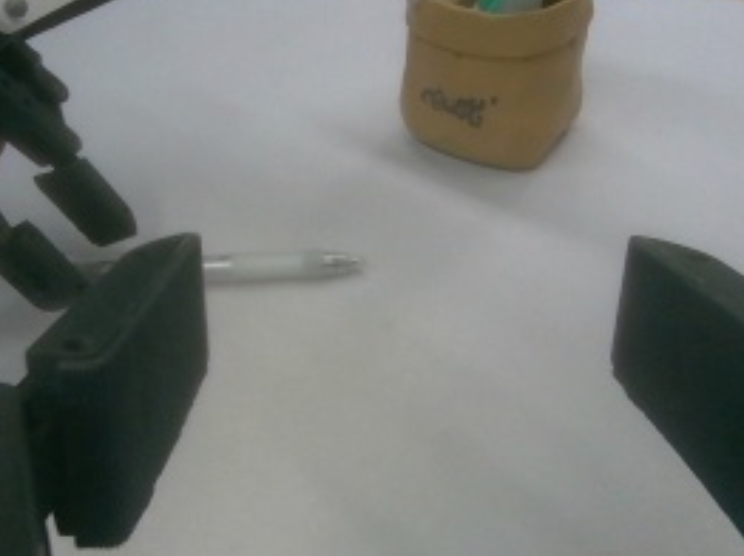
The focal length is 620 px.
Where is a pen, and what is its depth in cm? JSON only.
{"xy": [231, 268], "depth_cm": 25.4}
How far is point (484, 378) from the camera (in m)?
0.21
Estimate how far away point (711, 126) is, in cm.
28.8
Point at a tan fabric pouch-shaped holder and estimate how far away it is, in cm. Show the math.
Position in the image: (489, 83)
Edges: (407, 56), (579, 70)
Size in pixels = sqrt((579 - 407)^2 + (70 - 56)^2) = 173 px
Physical size ≈ 7.4 cm
Distance from the camera = focal length * physical size / size in pixels = 620 * 7.4 / 173 = 26.5 cm
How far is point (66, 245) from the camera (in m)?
0.29
